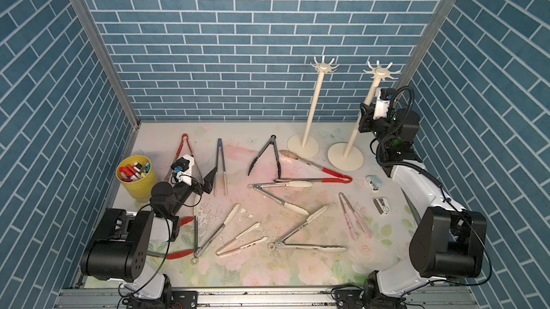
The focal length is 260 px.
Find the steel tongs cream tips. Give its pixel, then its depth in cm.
(294, 208), 92.4 cm
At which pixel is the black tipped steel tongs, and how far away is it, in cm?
(272, 140), 115.5 cm
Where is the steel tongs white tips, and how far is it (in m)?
(195, 261), 0.830 m
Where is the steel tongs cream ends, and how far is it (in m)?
(281, 244), 0.849 m
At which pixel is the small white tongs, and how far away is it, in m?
(221, 251), 0.851 m
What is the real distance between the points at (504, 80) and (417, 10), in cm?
37.0
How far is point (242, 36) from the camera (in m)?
0.95
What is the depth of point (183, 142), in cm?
114.1
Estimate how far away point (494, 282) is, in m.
0.70
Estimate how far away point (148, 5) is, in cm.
86.2
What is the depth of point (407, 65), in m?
1.03
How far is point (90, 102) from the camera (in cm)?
92.7
